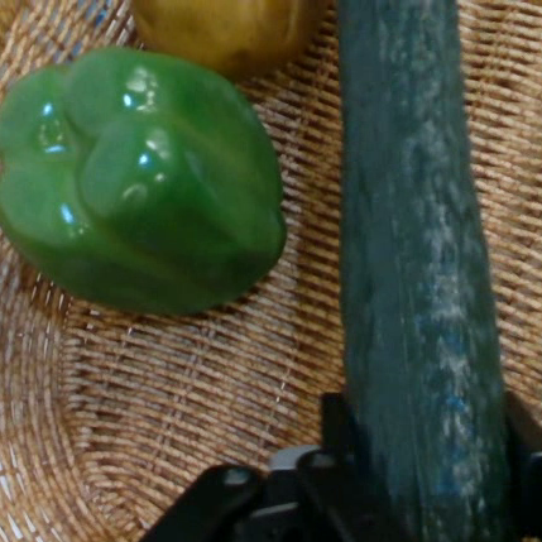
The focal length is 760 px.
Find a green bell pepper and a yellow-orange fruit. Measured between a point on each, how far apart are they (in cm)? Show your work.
Green bell pepper: pixel (140, 183), depth ≈ 19.4 cm
Yellow-orange fruit: pixel (219, 28), depth ≈ 24.9 cm
Difference across the image ≈ 6.1 cm
Depth difference = 24.9 - 19.4 = 5.5 cm
Distance = √(difference across the image² + depth difference²) = √(6.1² + 5.5²) = 8.2 cm
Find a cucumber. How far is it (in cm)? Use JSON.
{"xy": [420, 277], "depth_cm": 15.5}
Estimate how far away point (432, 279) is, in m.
0.155
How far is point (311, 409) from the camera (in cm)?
25.4
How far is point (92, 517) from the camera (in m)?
0.251
